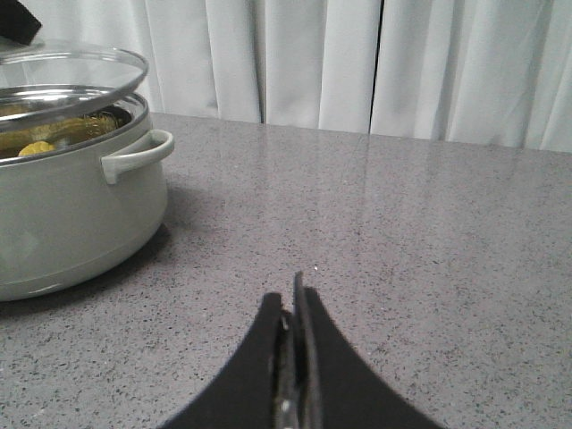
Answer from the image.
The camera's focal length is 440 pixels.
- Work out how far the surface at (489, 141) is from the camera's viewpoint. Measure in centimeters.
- Roughly 71.2 cm.
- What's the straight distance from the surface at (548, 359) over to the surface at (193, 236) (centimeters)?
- Roughly 33.7 cm.
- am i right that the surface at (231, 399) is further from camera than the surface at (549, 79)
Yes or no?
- No.
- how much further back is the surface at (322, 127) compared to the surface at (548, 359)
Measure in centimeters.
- Roughly 45.5 cm.
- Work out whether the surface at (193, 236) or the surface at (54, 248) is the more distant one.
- The surface at (193, 236).
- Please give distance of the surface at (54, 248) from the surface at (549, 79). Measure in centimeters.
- Roughly 67.9 cm.
